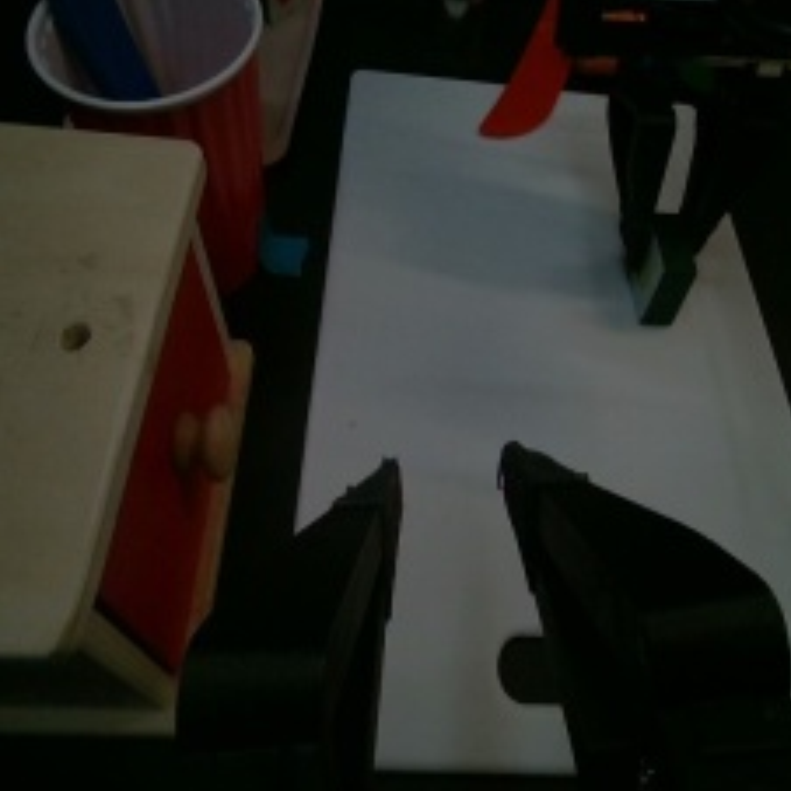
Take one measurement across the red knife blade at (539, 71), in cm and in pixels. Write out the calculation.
Real size ≈ 3.8 cm
Opposite edges: (518, 60), (562, 83)
Size in the image = √((562 − 518)² + (83 − 60)²) = 50 px
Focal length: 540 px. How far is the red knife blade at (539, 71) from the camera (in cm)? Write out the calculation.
Depth = focal length × real size / size in the image = 540 × 3.8 / 50 = 41.0 cm
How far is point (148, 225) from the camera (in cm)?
18.5
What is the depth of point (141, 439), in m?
0.177
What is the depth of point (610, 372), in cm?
31.1
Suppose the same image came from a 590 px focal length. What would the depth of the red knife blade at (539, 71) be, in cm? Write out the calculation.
Depth = focal length × real size / size in the image = 590 × 3.8 / 50 = 44.8 cm
